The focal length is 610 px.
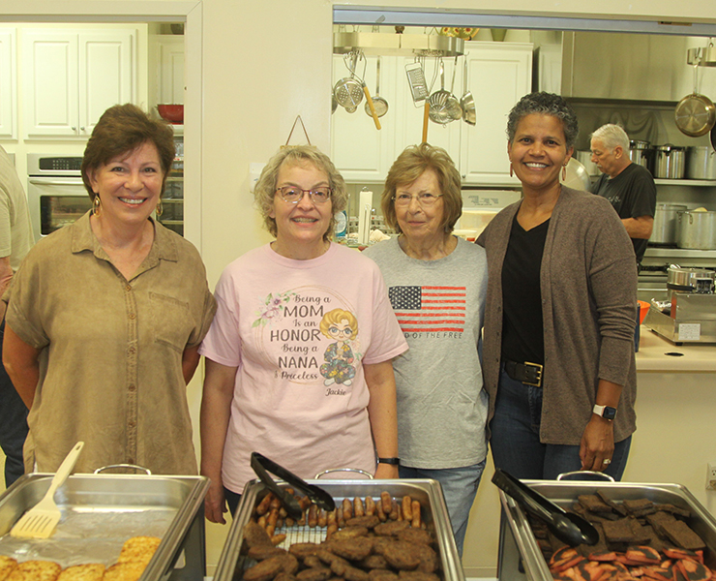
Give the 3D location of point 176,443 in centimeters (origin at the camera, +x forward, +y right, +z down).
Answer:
(150, -45, 37)

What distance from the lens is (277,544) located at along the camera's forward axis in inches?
40.6

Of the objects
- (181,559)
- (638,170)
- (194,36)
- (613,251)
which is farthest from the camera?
(638,170)

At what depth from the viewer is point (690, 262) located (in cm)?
487

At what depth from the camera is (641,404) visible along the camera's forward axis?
2.45 metres

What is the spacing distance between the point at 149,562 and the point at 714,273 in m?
2.64

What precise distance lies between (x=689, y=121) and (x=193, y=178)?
3.40 m

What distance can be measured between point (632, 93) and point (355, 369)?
176 inches

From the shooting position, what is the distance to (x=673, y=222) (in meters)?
4.99

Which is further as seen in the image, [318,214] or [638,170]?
[638,170]

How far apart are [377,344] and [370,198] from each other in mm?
1998

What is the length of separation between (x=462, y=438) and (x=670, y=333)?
1.35 meters

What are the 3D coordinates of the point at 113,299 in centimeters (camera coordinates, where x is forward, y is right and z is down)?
(141, -56, 2)

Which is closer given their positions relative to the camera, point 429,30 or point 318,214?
point 318,214

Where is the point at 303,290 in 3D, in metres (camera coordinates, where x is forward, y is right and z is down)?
(1.54, -0.14, 0.00)

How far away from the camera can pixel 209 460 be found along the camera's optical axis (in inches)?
62.2

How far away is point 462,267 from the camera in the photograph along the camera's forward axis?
179 centimetres

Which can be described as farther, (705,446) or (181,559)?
(705,446)

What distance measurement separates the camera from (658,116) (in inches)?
199

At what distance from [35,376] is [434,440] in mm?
1068

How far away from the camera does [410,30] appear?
4.38 m

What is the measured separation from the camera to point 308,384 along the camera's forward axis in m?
1.48

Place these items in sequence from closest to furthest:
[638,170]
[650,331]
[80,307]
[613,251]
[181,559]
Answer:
[181,559], [80,307], [613,251], [650,331], [638,170]
